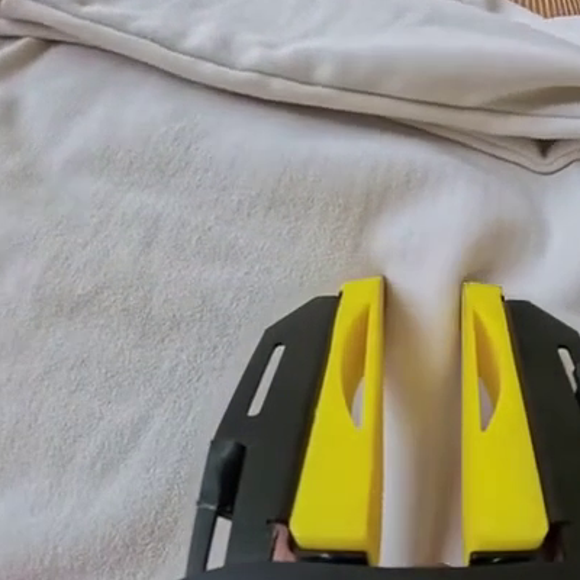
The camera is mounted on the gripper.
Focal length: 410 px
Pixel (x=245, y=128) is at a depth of 7.8 inches.
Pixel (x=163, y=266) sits 6.6 inches from the camera.
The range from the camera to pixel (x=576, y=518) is 1.9 inches.
